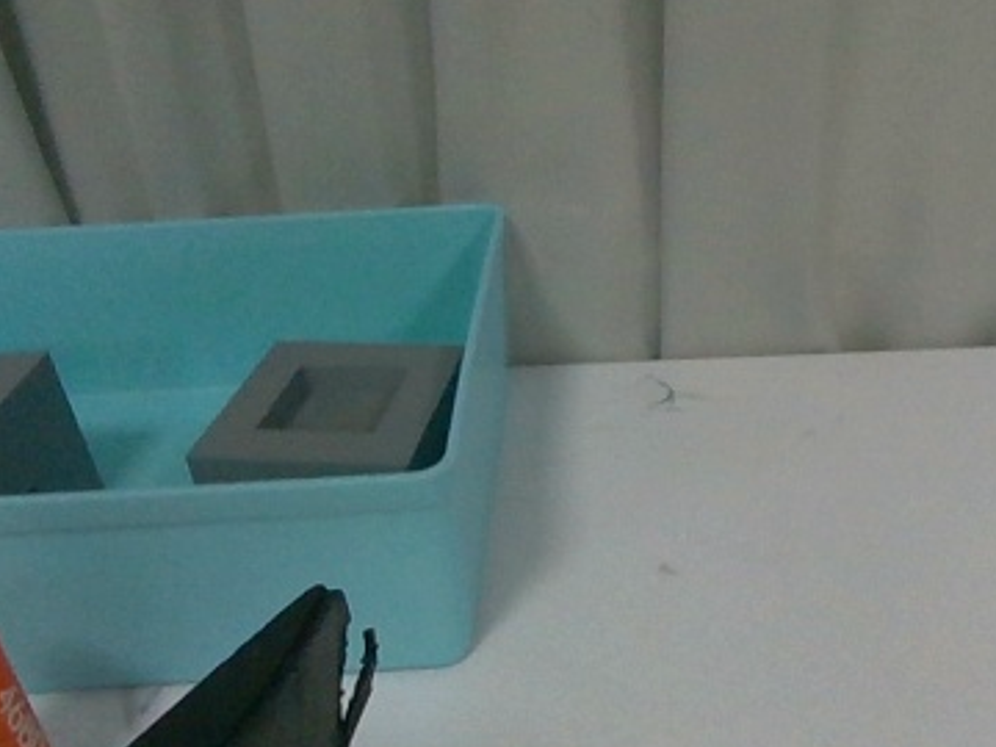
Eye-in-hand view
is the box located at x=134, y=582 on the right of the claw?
No
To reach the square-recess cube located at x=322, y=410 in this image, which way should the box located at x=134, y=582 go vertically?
Up
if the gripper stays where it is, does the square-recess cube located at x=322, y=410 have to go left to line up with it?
No
